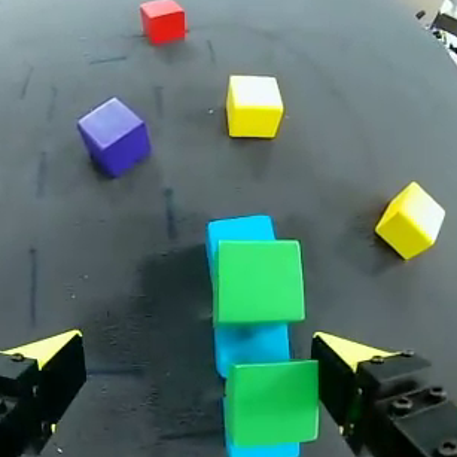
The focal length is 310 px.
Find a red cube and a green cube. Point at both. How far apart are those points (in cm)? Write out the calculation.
Red cube: pixel (163, 15), depth ≈ 21.7 cm
Green cube: pixel (259, 282), depth ≈ 10.6 cm
Difference in the image plane ≈ 19.7 cm
Depth difference = 21.7 − 10.6 = 11.1 cm
Distance = √(difference in the image plane² + depth difference²) = √(19.7² + 11.1²) = 22.6 cm
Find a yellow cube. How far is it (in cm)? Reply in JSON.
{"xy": [411, 222], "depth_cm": 14.8}
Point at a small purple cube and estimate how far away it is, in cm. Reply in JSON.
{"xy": [113, 133], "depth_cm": 16.5}
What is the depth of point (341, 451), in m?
0.126
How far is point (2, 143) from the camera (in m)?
0.201
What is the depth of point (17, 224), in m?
0.176
